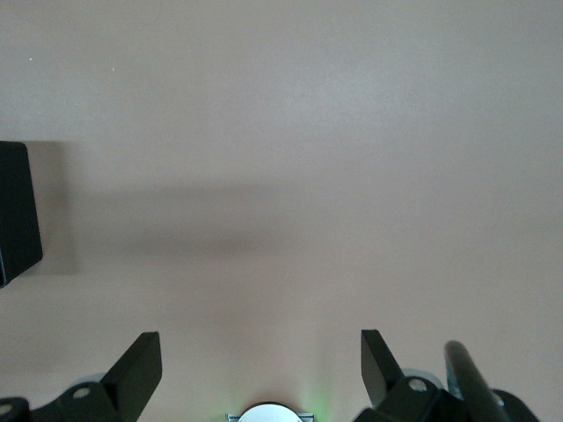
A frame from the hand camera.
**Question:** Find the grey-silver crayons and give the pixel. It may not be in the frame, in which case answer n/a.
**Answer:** n/a

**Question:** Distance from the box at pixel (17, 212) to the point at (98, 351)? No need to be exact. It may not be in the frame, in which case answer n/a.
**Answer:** roughly 32 centimeters

